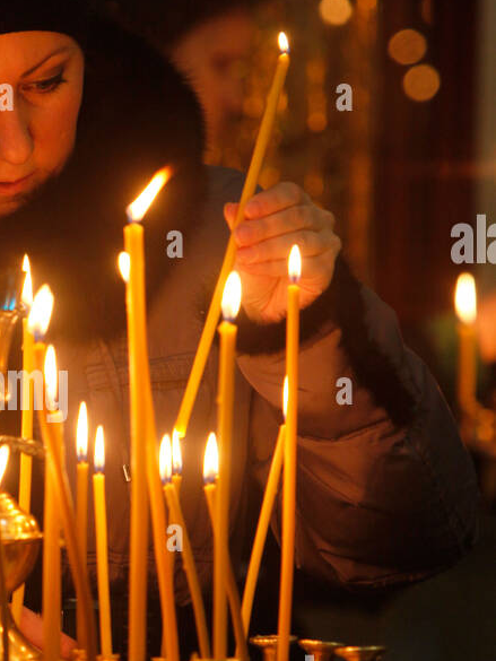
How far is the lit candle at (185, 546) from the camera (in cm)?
326.2
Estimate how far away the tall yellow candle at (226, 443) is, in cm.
320.8
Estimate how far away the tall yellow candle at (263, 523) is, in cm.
331.9
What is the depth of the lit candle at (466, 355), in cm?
421.5
